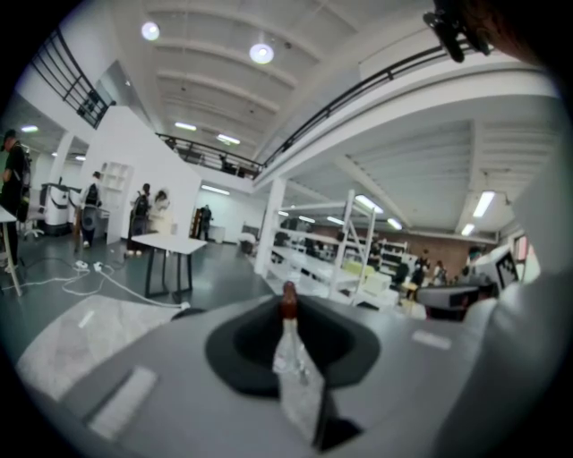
depth at point column 183, row 224: 2.88 m
point column 230, row 176 farther than point column 252, row 265 by: 1.03 m
point column 204, row 179 distance from viewpoint: 4.20 m
point column 367, row 246 depth value: 1.56 m
point column 274, row 270 camera distance: 2.55 m
sensor-to-point column 166, row 272 distance: 1.77 m
point column 204, row 179 to point column 166, row 272 straight line: 3.60 m
point-to-point distance point column 367, row 246–point column 252, row 265: 2.97 m
